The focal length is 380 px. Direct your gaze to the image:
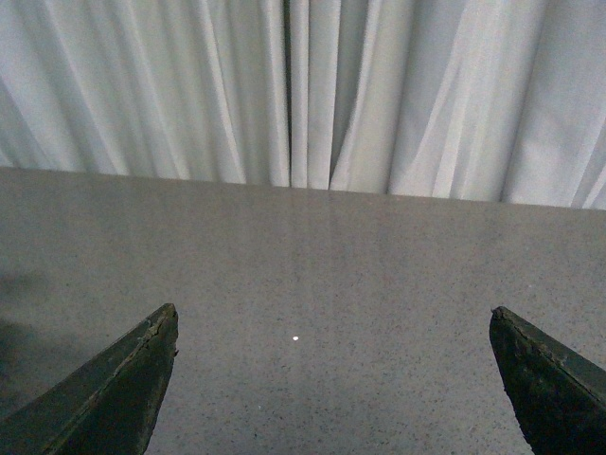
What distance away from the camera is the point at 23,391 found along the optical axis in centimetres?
34.6

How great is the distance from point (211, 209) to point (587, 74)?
56.4cm

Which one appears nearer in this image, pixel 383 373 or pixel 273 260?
pixel 383 373

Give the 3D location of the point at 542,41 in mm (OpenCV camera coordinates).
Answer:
(317, -253, 496)

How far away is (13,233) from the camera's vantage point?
584mm

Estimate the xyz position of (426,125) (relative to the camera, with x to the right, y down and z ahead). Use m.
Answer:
(0.183, -0.158, 0.558)

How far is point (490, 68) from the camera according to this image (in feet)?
1.72

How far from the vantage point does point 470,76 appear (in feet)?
1.68

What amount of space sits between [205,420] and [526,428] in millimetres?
291

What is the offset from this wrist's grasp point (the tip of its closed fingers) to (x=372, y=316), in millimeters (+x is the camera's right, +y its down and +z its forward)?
(69, 70, 316)

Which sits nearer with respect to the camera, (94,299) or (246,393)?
(246,393)

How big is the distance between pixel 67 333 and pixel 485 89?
61.8 cm

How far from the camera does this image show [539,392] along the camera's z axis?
3.14 inches

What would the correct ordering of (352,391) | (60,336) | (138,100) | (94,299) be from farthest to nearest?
(138,100)
(94,299)
(60,336)
(352,391)

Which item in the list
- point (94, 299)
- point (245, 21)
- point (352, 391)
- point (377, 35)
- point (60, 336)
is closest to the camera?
point (352, 391)

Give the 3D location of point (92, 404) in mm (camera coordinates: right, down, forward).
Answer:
(-37, 30, 65)

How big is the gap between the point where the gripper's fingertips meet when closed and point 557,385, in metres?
0.05

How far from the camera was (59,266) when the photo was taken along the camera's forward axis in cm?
50.8

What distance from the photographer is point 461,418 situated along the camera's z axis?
1.025 feet

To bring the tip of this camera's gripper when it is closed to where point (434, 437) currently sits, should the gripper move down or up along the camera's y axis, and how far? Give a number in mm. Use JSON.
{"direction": "down", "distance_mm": 142}

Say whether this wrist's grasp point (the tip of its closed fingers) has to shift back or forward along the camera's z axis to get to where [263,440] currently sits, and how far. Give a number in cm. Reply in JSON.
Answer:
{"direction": "forward", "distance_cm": 20.2}

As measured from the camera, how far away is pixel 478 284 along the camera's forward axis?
1.492 ft

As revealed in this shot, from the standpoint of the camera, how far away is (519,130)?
56.5cm

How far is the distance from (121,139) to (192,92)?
7.78 inches

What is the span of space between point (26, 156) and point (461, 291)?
2.892 feet

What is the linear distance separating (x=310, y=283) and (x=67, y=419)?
408 mm

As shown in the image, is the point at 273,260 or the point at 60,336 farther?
the point at 273,260
